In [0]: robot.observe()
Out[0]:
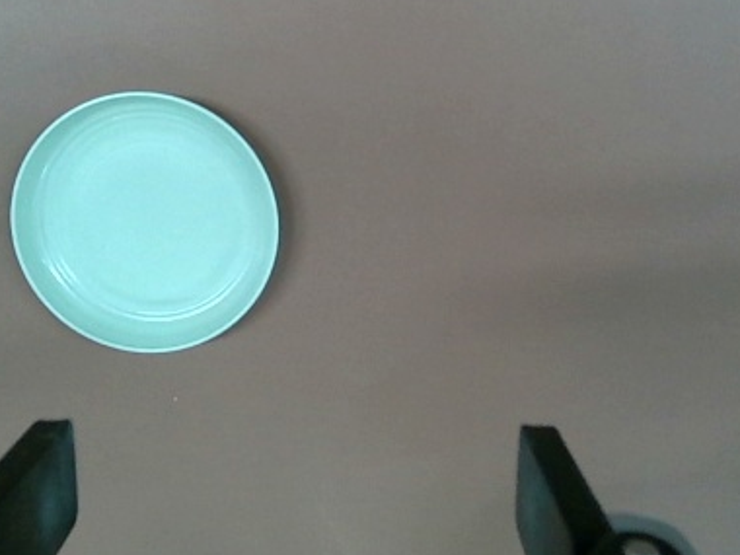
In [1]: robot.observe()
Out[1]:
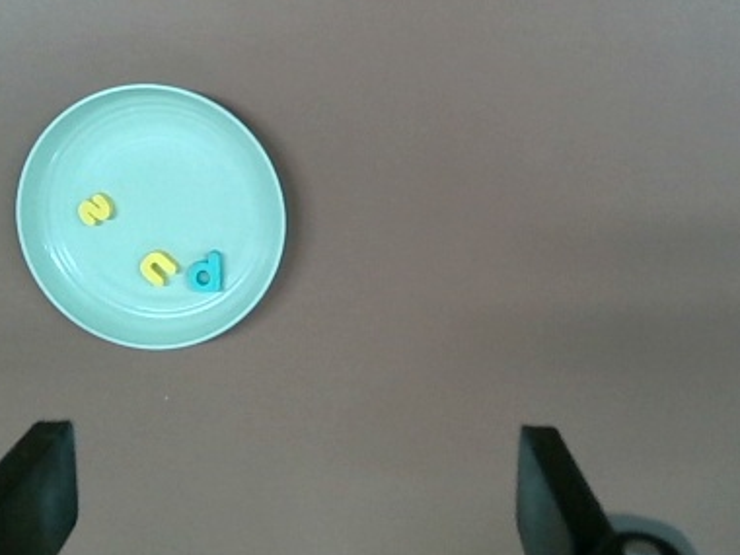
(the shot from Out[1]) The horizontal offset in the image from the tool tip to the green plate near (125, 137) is 16 cm to the left.
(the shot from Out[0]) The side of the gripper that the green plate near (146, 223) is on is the left.
